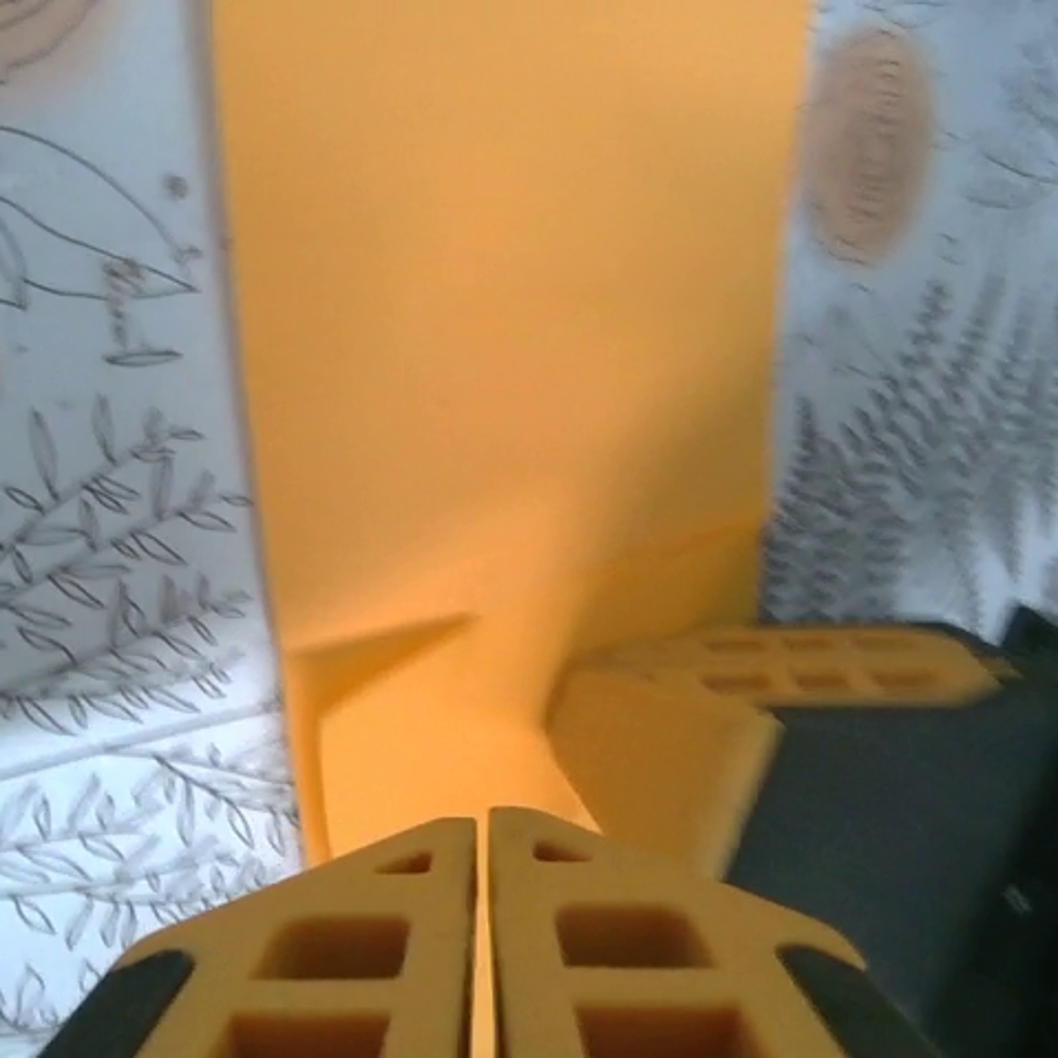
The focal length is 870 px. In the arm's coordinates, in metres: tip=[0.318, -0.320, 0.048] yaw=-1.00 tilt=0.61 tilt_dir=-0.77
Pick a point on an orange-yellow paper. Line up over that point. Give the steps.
Orange-yellow paper: at (506, 208)
Going straight down, the gripper lands at: (332, 711)
Error right in the picture ≈ 0.030 m
Error up in the picture ≈ 0.067 m
Picture right, in the arm's axes = (cos(yaw), sin(yaw)) = (cos(-1.00), sin(-1.00)) = (0.540, -0.841)
Picture up, in the arm's axes = (-sin(yaw), cos(yaw)) = (0.841, 0.540)
Move = error right × picture right + error up × picture up = 0.030 × (0.540, -0.841) + 0.067 × (0.841, 0.540) = (0.073, 0.011) m
Goal = tip + move = (0.318, -0.320) + (0.073, 0.011) = (0.391, -0.309) m
Distance to move = √(0.073² + 0.011²) = 0.074 m
Already lined up (within 0.02 m)? 0.074 ≥ 0.02, so no
